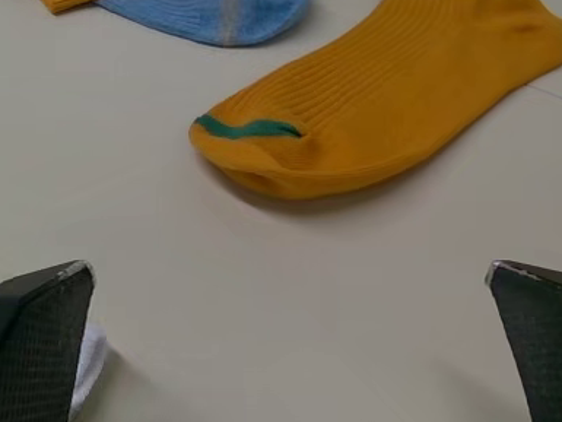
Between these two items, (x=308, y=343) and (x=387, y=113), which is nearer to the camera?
(x=308, y=343)

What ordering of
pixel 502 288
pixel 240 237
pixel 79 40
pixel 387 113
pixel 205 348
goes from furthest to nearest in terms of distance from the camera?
pixel 79 40
pixel 387 113
pixel 240 237
pixel 205 348
pixel 502 288

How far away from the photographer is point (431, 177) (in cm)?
20.2

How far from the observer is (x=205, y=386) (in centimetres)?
13.8

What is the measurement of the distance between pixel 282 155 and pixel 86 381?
0.10 metres

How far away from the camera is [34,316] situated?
7.4 centimetres

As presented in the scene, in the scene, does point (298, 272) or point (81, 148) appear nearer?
point (298, 272)

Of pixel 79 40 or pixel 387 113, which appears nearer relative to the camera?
pixel 387 113

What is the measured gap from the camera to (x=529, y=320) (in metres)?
0.09

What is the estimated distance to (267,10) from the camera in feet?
0.90

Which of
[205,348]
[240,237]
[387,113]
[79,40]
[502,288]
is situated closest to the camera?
[502,288]

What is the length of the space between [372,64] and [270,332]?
14.1 cm

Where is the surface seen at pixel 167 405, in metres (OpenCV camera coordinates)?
(-0.027, 0.047, 0.134)

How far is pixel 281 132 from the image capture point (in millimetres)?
201

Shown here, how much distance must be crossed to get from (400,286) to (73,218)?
0.340 ft

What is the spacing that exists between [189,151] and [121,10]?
11.9cm

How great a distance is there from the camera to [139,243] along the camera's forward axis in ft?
0.57

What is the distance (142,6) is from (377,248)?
185 mm

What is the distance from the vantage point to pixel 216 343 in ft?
0.48

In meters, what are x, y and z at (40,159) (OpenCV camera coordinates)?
(-0.086, -0.018, 0.199)

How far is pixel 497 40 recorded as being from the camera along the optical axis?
267mm

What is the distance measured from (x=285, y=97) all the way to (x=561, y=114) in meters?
0.11

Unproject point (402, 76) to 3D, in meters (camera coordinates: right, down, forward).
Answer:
(0.050, -0.055, 0.240)
